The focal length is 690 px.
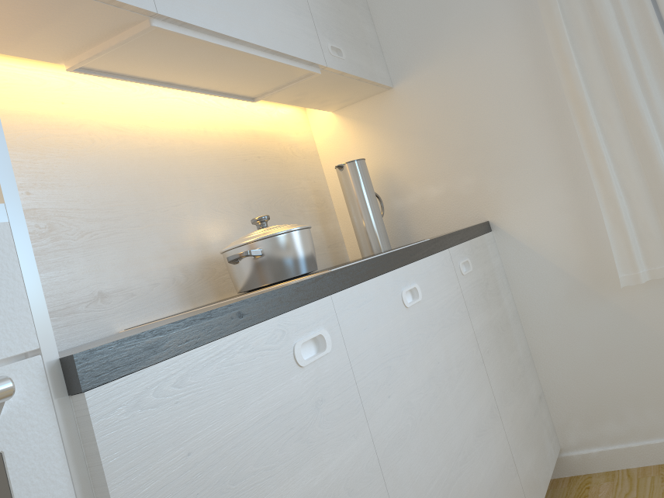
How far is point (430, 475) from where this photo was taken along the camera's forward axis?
4.74 feet

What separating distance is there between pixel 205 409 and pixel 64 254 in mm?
782

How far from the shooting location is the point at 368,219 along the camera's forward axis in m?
2.50

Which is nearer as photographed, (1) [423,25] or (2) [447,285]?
(2) [447,285]

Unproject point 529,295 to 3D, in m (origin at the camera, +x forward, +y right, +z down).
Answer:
(2.50, 0.72, 0.17)

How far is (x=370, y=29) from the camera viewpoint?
8.45 ft

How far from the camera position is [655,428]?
2371 mm

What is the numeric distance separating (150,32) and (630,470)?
209 cm

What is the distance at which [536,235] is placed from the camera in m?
2.46

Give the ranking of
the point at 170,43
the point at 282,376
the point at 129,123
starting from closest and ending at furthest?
the point at 282,376, the point at 170,43, the point at 129,123

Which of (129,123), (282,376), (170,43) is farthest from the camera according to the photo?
(129,123)

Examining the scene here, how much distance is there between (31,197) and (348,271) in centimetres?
70

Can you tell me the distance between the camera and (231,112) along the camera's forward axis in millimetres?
2284

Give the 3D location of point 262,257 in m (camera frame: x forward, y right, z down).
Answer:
(1.82, -0.18, 0.02)

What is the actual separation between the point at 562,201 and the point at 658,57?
1.88 feet

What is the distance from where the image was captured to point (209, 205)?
204cm

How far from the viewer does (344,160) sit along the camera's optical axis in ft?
9.03

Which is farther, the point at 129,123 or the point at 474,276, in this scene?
the point at 474,276

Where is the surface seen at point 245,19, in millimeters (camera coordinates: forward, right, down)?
(1700, -219, -581)

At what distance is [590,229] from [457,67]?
29.9 inches

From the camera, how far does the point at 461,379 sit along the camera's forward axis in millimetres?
1779

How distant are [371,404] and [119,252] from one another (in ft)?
2.44

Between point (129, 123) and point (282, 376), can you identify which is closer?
point (282, 376)
